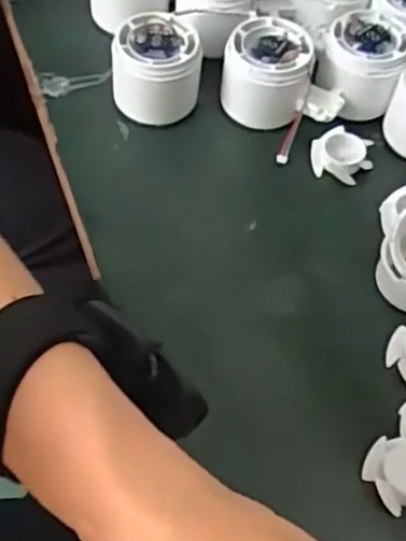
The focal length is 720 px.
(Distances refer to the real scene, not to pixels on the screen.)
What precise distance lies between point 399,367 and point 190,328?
12.0 centimetres

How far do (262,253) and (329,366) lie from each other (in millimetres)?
84

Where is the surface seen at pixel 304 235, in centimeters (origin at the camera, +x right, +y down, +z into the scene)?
(6.3, -2.2, 45.6)

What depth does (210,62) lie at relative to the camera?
1.728ft

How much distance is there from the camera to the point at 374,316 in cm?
42.6

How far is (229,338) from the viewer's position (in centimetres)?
41.5

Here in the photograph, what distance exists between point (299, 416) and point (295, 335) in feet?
0.16

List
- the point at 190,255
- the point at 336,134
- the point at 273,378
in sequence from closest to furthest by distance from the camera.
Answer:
1. the point at 273,378
2. the point at 190,255
3. the point at 336,134

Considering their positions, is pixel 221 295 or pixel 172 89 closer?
pixel 221 295

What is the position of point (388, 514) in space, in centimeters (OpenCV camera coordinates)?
(9.4, 12.4, 36.1)

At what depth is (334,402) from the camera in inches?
15.66

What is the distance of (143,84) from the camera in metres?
0.47

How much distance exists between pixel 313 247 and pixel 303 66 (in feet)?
0.40

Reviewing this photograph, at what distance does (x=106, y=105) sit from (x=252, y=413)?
24.8 cm

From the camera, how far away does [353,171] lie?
0.49 metres

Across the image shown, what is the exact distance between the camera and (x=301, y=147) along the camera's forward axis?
49.5 cm

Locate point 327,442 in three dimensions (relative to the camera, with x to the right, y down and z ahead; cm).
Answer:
(6.7, 9.3, 38.4)

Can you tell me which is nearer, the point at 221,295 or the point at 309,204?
the point at 221,295

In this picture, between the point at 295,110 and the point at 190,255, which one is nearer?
the point at 190,255

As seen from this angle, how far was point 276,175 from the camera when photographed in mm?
492

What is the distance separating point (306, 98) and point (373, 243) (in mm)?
113

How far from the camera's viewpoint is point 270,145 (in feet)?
1.66

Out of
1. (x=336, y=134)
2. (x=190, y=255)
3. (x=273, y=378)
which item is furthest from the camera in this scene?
(x=336, y=134)
